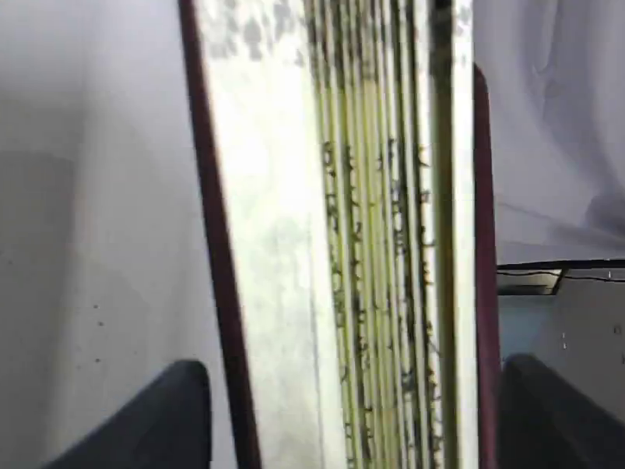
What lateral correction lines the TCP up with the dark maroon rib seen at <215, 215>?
Left 0.021 m.
